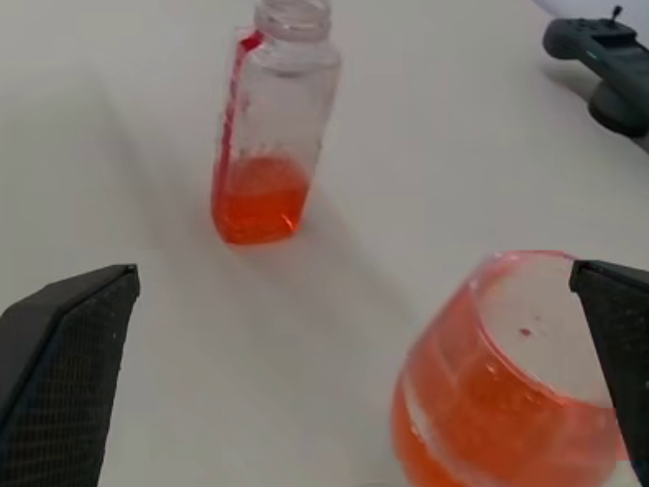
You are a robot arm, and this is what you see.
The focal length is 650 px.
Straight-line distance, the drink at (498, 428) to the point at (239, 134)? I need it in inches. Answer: ~8.7 inches
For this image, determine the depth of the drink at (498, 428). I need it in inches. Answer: It's 6.7 inches away.
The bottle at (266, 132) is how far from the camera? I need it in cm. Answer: I'd estimate 34.3 centimetres.
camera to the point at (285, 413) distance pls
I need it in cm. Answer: I'd estimate 32.5 centimetres.
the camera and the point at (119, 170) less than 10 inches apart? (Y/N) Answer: N.
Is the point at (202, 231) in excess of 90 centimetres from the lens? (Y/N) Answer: N.
